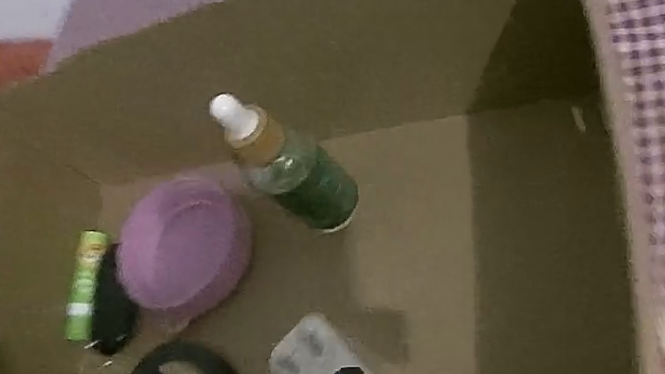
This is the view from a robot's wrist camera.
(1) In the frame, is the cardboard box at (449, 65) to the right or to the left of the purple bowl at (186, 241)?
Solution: right
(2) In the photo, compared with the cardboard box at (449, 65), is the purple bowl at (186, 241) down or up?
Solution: down
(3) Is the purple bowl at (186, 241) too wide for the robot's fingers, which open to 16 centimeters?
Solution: no
